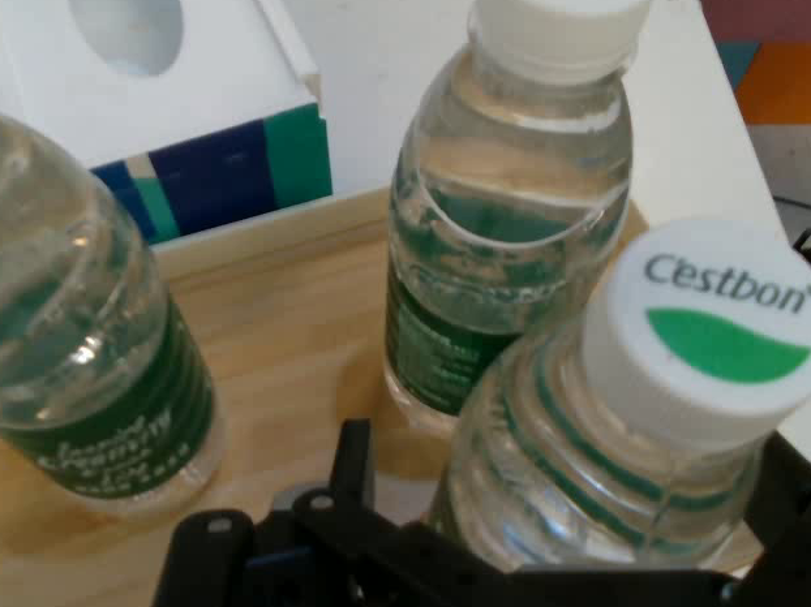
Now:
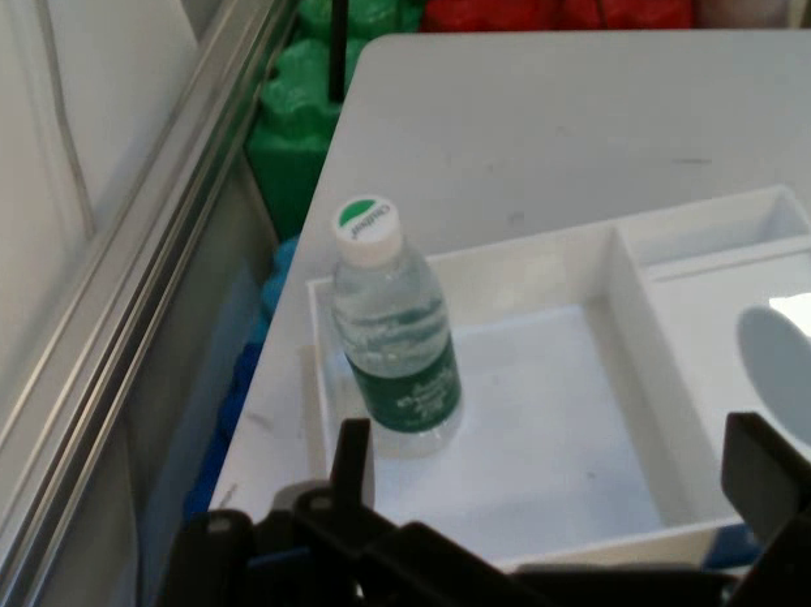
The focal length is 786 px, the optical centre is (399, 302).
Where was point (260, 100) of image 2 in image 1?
out of view
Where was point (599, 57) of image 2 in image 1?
out of view
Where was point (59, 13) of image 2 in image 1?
out of view
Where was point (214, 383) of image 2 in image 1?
out of view
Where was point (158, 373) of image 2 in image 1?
out of view
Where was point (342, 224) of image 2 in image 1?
out of view
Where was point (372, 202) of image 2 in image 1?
out of view
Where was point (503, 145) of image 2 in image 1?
out of view
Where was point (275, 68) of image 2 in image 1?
out of view
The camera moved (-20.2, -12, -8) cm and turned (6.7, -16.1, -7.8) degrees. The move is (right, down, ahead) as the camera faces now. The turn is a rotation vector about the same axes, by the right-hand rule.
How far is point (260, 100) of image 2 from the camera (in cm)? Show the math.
Match in image 1: out of view, so can't triangulate
Depth by eye ≈ 83.8 cm
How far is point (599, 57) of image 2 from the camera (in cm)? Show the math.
Match in image 1: out of view, so can't triangulate
Depth by eye ≈ 70.0 cm
